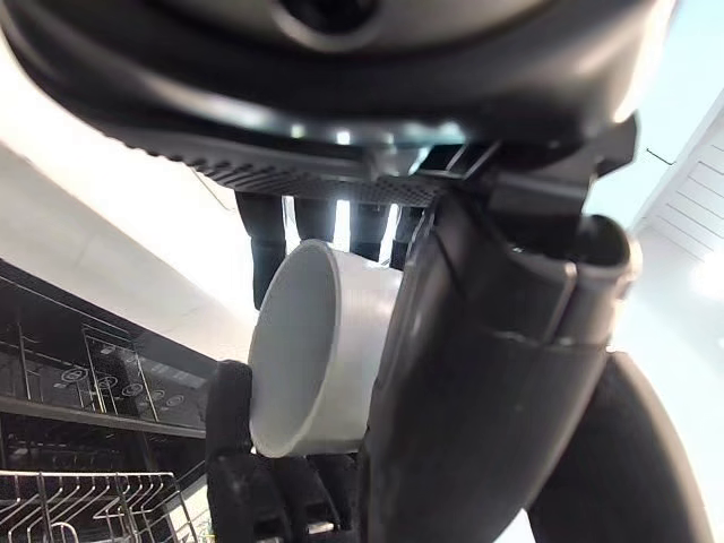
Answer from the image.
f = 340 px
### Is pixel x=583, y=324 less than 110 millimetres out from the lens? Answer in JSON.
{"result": true}

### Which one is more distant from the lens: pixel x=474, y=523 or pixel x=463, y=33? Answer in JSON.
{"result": "pixel x=474, y=523"}

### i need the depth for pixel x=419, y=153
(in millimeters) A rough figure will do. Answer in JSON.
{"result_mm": 55}

